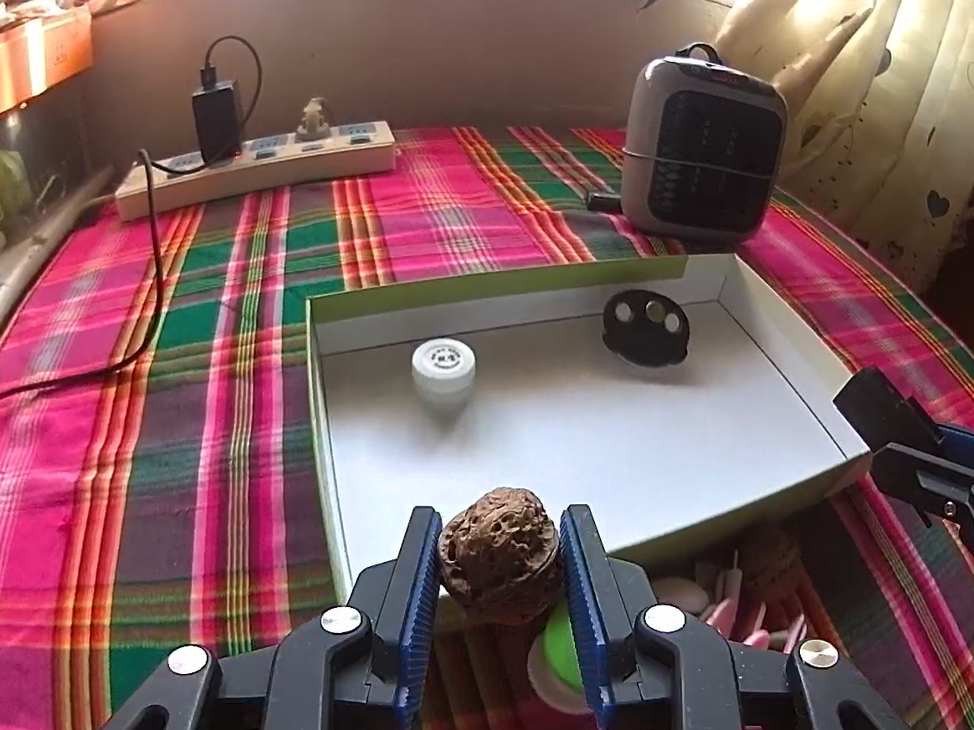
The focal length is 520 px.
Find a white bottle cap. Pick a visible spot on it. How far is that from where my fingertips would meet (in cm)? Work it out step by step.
Where the fingertips would meet: pixel (497, 523), depth ≈ 13.1 cm
White bottle cap: pixel (445, 362), depth ≈ 21.5 cm
Forward = object depth - fingertip depth = 21.5 - 13.1 = 8.4 cm
Right of the fingertips ≈ -2.2 cm
Down from the fingertips ≈ -4.6 cm
Distance = sqrt(forward^2 + right^2 + down^2) = sqrt(8.4^2 + (-2.2)^2 + (-4.6)^2) = 9.8 cm
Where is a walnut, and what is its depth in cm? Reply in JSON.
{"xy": [500, 566], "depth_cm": 9.7}
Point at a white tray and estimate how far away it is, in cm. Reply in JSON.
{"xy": [677, 456], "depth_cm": 21.3}
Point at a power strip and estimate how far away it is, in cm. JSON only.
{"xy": [361, 147], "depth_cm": 38.4}
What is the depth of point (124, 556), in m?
0.16
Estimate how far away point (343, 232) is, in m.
0.32
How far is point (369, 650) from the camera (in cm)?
7.2
